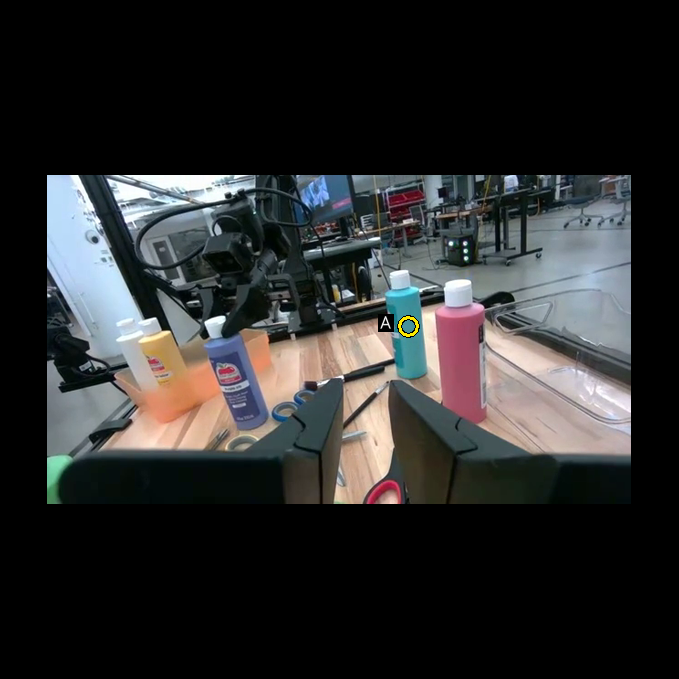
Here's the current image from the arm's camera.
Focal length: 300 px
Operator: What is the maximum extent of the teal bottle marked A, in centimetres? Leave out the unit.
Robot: 16.3
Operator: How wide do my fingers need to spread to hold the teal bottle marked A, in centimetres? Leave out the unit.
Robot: 4.8
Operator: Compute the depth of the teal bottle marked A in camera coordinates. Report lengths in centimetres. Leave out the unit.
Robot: 42.6
